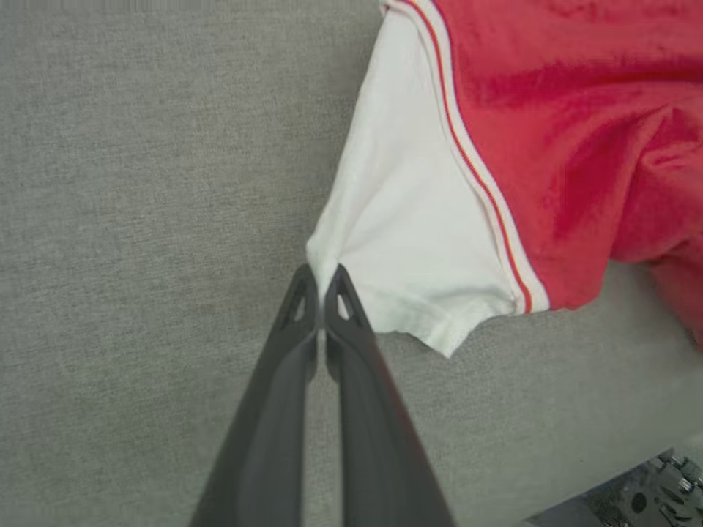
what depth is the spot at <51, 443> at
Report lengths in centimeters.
about 13.5 centimeters
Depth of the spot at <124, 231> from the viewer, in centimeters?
about 14.5 centimeters
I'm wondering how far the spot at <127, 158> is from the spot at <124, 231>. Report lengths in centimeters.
about 3.3 centimeters
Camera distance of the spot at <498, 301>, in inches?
about 7.5 inches
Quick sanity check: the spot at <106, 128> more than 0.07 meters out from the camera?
yes
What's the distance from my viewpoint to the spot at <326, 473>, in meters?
about 0.173 meters
